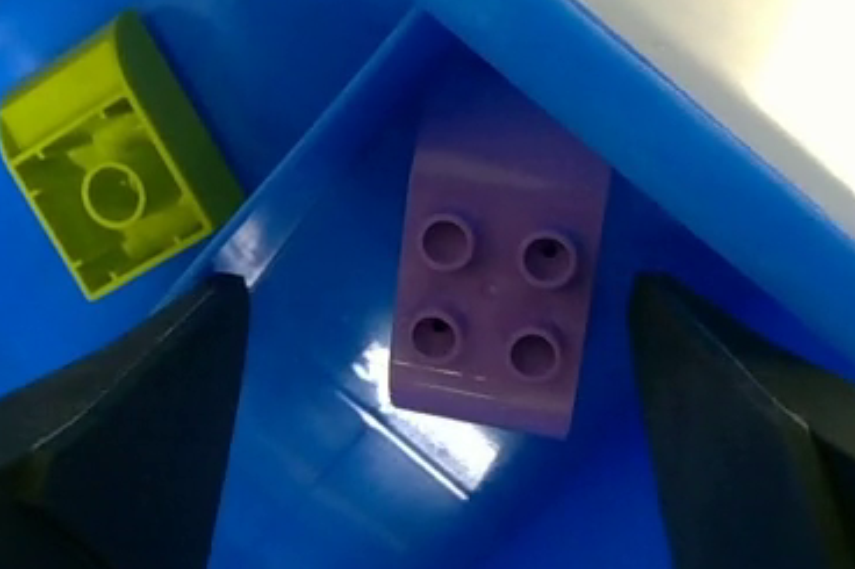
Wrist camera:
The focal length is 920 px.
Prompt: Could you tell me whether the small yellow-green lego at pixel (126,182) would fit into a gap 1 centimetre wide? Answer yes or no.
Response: no

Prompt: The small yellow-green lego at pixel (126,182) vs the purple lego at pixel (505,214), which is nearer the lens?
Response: the purple lego

